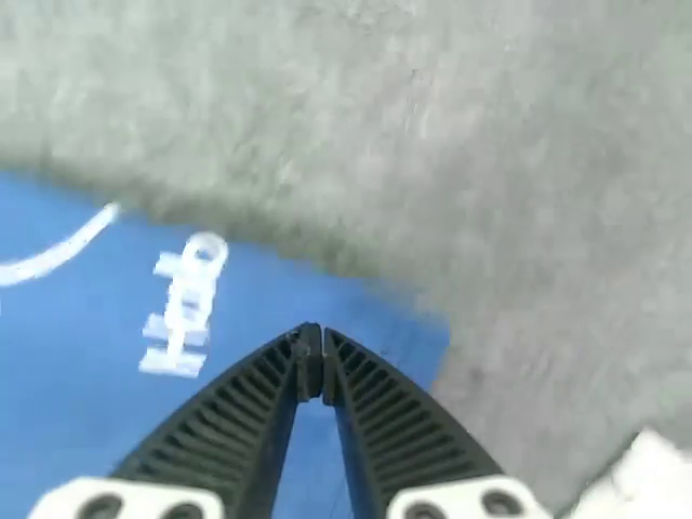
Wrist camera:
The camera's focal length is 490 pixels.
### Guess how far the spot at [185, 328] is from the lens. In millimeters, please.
177 millimeters or so.

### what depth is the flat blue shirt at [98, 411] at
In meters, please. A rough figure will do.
It's 0.18 meters away.

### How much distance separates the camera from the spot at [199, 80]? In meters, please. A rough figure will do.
The depth is 0.16 meters.

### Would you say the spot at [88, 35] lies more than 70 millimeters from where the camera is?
yes

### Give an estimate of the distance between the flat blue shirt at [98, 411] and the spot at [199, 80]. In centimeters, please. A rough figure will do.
About 12 centimeters, straight-line.

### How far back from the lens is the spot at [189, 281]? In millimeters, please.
Roughly 174 millimeters.

